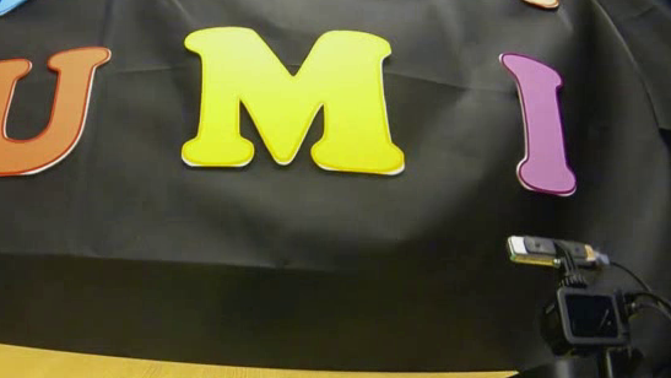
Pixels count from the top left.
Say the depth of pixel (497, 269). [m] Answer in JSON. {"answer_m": 0.653}
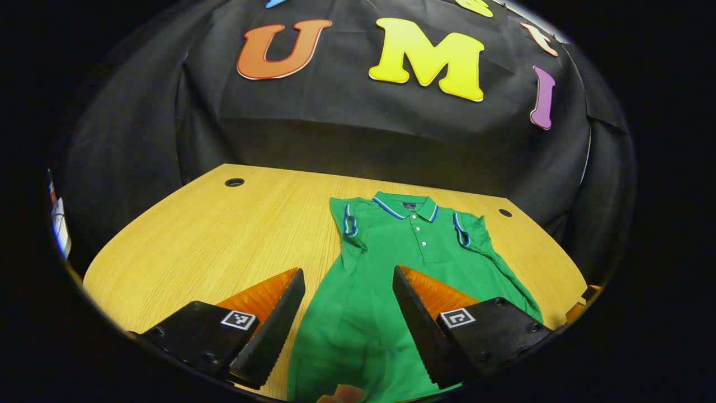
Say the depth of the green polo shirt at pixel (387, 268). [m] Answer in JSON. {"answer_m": 0.257}
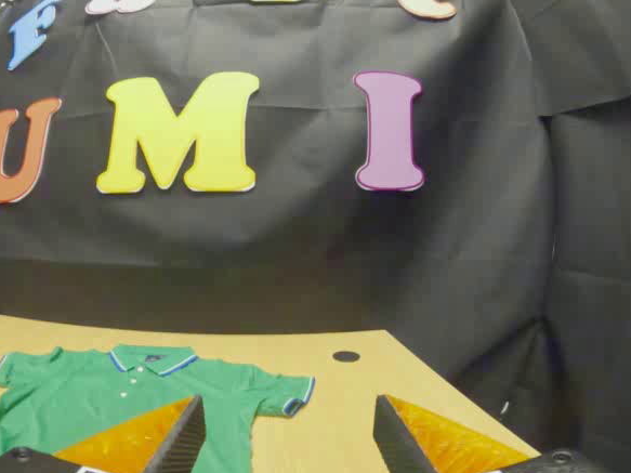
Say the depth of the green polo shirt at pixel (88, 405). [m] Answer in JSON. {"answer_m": 0.375}
